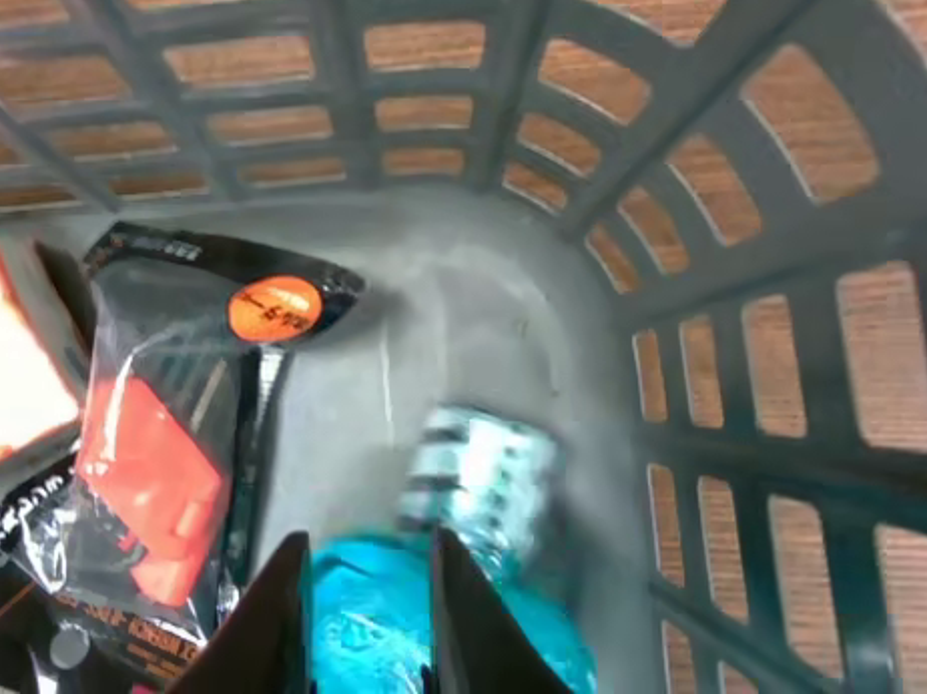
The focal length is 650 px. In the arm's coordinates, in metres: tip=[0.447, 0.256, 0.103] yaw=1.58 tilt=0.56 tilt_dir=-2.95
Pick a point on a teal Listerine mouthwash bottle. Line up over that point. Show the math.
Teal Listerine mouthwash bottle: at (486, 456)
Going straight down, the gripper lands at: (403, 489)
Error right in the picture ≈ 0.021 m
Error up in the picture ≈ 0.010 m
Picture right, in the arm's axes = (cos(yaw), sin(yaw)) = (cos(1.58), sin(1.58)) = (-0.009, 1.000)
Picture up, in the arm's axes = (-sin(yaw), cos(yaw)) = (-1.000, -0.009)
Move = error right * picture right + error up * picture up = 0.021 * (-0.009, 1.000) + 0.010 * (-1.000, -0.009) = (-0.010, 0.021) m
Goal = tip + move = (0.447, 0.256) + (-0.010, 0.021) = (0.437, 0.277) m
Length of the move = sqrt((-0.010)^2 + 0.021^2) = 0.023 m
Lined up already (within 0.02 m)? 0.023 >= 0.02, so no
